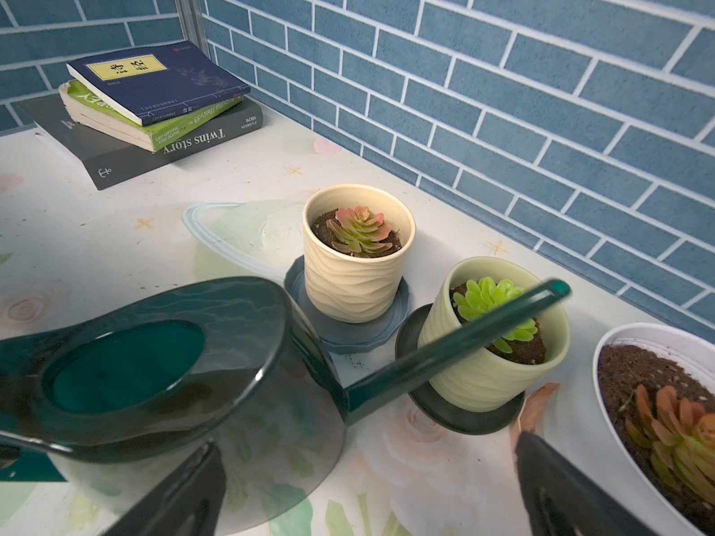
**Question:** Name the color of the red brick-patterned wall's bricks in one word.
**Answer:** Blue

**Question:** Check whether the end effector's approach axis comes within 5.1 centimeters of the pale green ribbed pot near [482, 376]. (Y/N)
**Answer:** N

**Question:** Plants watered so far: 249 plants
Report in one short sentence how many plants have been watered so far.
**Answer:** So far, 249 plants have been watered.

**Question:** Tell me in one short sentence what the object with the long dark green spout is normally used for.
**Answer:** It is used for watering plants.

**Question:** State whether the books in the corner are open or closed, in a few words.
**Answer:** Closed and stacked

